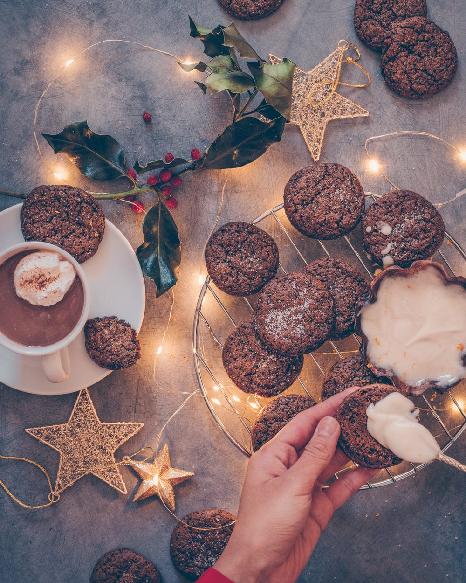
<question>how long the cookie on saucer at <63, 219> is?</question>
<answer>approx. 6.7 cm</answer>
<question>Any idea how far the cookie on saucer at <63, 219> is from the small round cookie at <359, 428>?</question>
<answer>approx. 27.6 cm</answer>
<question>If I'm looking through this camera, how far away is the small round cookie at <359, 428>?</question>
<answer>approx. 46.9 cm</answer>
